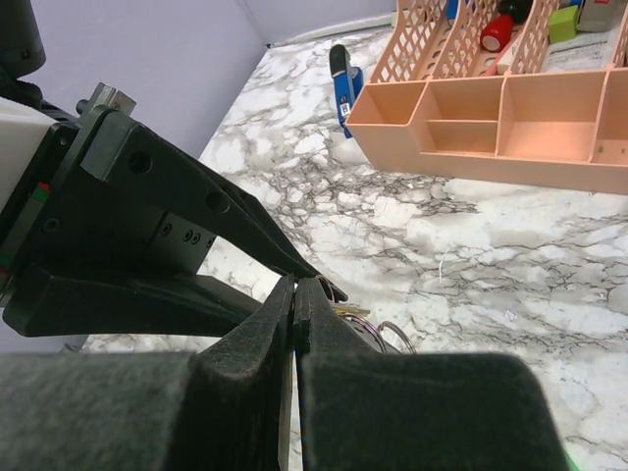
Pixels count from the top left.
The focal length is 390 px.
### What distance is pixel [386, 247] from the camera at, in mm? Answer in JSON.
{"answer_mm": 447}

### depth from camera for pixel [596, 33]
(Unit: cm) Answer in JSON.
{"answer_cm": 42.5}

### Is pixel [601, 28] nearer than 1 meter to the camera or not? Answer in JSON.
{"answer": true}

